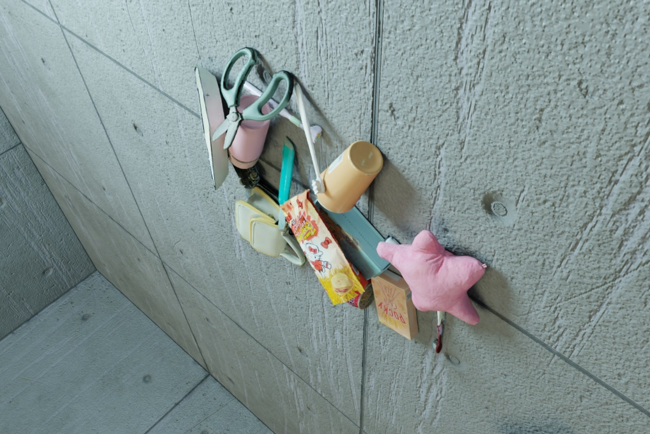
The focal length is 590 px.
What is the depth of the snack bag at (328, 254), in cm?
105.1
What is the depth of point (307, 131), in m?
0.918
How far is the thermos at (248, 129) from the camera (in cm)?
106.7
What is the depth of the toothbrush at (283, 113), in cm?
99.5
